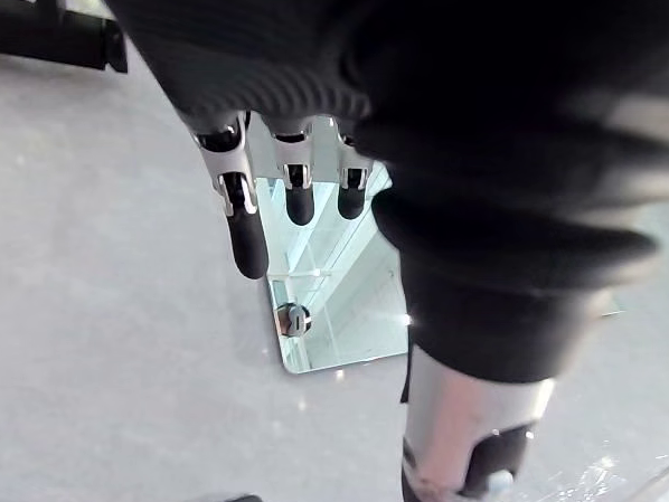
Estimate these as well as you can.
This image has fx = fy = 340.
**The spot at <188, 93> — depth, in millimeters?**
80

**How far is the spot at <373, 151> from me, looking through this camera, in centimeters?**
6.7

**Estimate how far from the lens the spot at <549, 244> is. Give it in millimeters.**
56

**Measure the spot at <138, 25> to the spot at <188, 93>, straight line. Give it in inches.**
0.6

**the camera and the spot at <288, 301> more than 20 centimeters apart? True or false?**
true

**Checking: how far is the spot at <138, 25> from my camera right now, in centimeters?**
6.5

